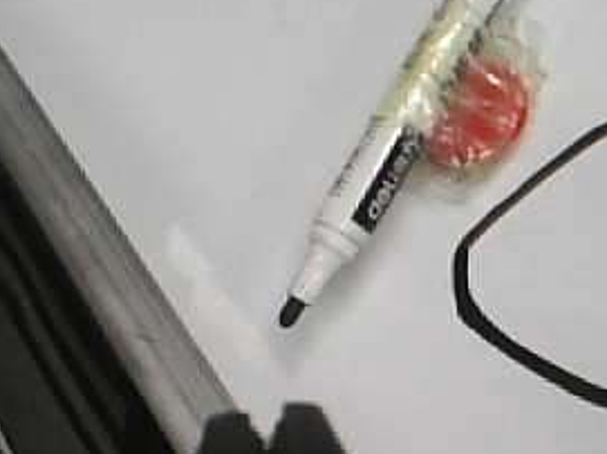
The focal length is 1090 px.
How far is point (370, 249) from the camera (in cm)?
28.9
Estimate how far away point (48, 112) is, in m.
0.35
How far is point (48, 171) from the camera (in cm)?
34.4
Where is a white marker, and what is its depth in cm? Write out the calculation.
Location: (366, 188)
Edge pixels: (396, 80), (444, 109)
Apparent size = √((444 - 396)² + (109 - 80)²) = 56 px
True size ≈ 1.5 cm
Distance = focal length × true size / apparent size = 1090 × 1.5 / 56 = 29.2 cm
